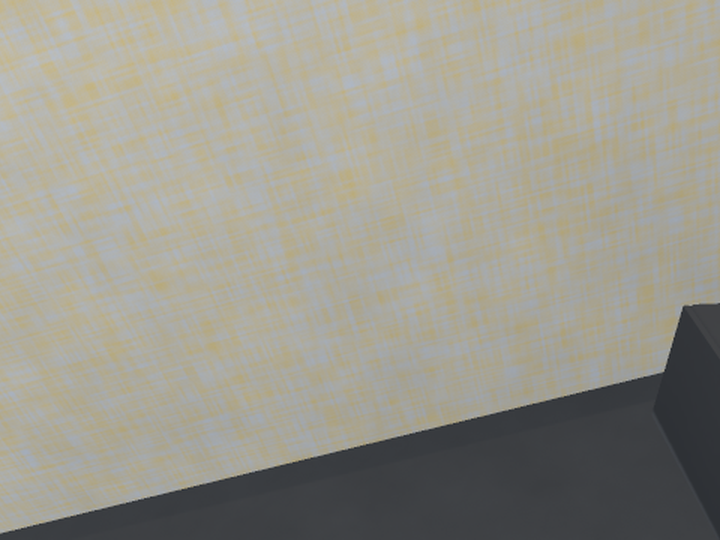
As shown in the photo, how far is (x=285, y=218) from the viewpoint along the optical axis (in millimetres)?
417

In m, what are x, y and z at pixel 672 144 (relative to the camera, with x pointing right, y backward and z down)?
(0.157, -0.415, -0.063)

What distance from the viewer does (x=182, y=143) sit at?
15.22 inches

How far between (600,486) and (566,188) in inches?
9.70

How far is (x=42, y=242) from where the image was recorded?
0.411m

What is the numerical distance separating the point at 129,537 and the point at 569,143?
1.500 feet

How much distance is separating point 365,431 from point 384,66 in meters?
0.242

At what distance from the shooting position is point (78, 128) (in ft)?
1.235

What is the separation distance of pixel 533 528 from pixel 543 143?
0.281 m

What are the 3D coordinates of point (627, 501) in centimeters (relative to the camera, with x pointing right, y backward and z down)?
(18.0, -55.2, 15.6)

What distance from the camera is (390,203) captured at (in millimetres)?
418

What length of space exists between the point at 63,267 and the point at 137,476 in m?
0.169

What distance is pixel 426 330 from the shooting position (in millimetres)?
471

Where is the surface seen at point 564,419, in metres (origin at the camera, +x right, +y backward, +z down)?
(0.155, -0.620, 0.113)

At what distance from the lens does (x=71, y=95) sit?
367 mm

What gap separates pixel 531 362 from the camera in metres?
0.494

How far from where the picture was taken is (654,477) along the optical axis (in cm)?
56.2

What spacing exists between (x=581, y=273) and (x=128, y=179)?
0.251 meters
